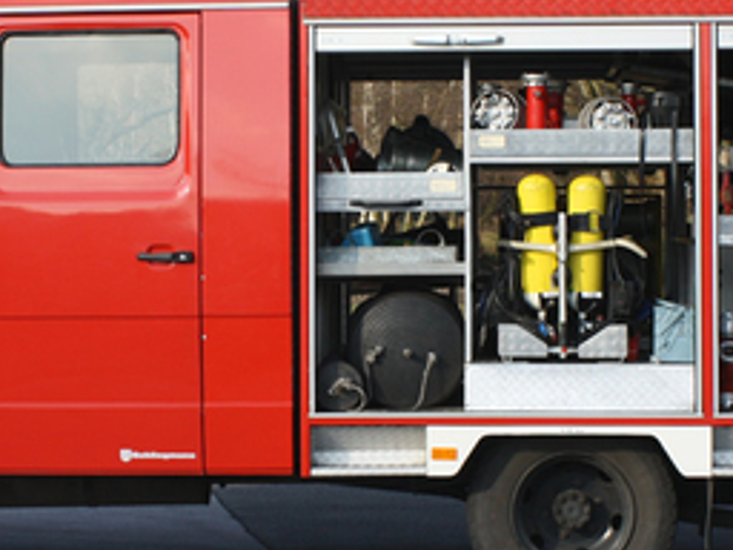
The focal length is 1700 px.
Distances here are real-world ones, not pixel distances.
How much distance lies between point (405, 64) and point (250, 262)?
1415 millimetres

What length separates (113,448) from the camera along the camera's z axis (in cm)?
733

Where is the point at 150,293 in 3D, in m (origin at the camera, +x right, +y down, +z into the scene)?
(-0.93, 0.08, 7.28)

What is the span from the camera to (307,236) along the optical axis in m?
7.33

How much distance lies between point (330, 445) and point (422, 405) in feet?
1.46

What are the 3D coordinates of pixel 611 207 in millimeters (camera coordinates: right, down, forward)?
(1103, -303, 7742)

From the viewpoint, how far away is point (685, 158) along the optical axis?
744 centimetres

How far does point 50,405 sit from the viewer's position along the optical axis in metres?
7.32

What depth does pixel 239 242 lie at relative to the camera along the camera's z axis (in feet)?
23.9

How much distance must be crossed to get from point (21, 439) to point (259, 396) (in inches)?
41.7

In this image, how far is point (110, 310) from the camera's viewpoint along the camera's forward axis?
7.28 meters

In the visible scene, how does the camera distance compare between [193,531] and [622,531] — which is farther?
[193,531]

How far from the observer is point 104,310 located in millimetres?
7288

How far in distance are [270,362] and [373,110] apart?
4.49 meters

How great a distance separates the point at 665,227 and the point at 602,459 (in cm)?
111

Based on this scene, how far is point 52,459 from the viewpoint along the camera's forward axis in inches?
289

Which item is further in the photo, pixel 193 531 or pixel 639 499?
pixel 193 531

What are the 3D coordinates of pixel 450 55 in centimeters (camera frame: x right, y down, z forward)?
(37, -98, 763)

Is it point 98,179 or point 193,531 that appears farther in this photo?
point 193,531

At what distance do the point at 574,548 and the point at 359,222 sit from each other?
1743 mm

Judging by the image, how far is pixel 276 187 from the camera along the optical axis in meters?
7.30
